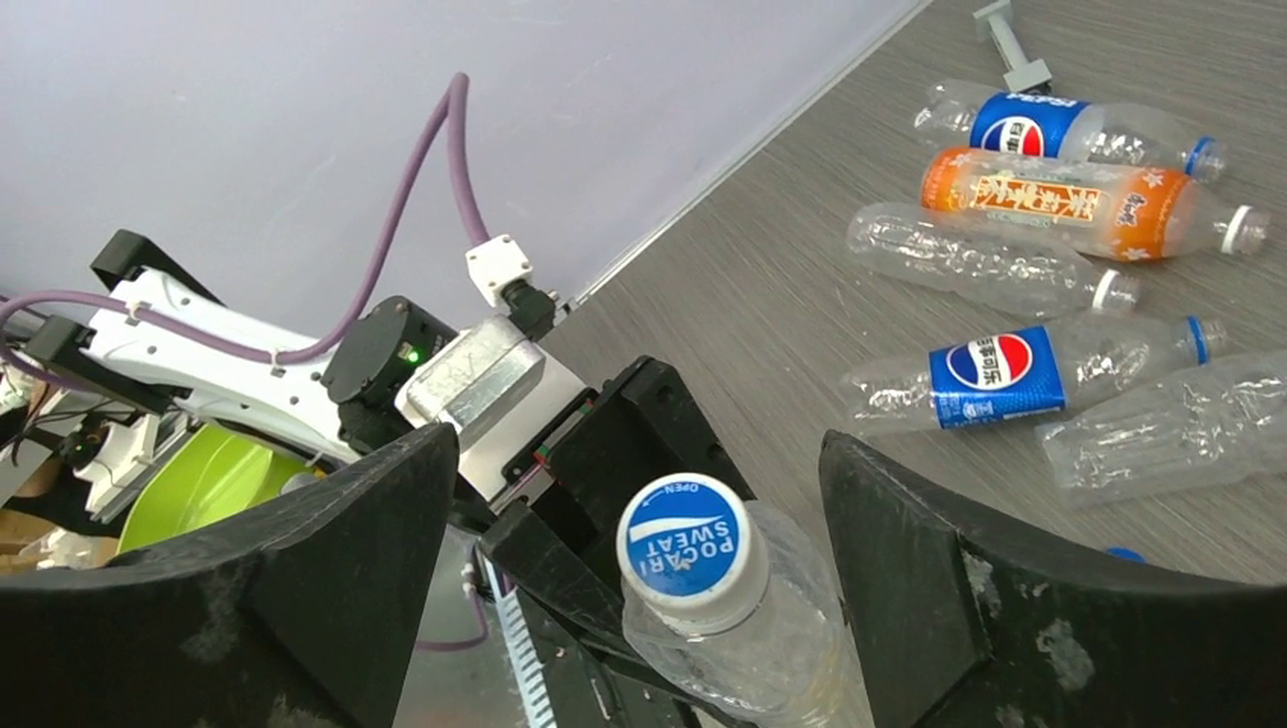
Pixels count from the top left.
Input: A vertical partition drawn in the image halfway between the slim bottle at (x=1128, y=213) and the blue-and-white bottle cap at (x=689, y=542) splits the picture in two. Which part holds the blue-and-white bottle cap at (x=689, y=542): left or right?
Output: Left.
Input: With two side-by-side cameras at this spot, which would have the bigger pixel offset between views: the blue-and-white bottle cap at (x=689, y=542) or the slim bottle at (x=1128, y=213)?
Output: The blue-and-white bottle cap.
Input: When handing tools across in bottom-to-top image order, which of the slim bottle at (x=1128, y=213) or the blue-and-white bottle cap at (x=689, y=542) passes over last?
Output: The slim bottle.
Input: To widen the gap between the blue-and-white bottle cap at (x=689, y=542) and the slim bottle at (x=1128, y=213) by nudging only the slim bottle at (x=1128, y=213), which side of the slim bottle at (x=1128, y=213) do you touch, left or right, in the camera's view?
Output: Left.
